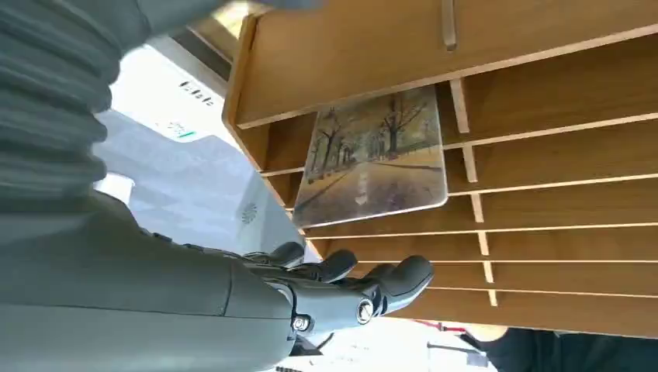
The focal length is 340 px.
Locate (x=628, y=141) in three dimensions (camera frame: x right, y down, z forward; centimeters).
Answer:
(10.7, -1.7, 11.9)

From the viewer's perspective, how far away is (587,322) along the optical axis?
18.1cm

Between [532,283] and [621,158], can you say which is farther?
[532,283]

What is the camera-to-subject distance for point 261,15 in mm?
171

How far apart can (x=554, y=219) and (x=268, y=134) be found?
0.443 feet

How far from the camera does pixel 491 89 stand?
0.125m

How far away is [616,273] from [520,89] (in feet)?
0.379

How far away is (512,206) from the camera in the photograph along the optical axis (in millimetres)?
152

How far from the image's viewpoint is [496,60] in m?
0.098

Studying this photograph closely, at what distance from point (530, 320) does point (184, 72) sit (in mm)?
241

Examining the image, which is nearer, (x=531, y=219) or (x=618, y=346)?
(x=531, y=219)

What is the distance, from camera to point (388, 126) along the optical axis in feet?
0.397

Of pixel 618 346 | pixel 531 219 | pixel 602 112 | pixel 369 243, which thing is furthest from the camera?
pixel 618 346

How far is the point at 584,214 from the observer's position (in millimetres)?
138

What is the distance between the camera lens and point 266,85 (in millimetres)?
144

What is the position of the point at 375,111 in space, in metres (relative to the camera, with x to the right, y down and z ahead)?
(0.018, -0.030, 0.130)
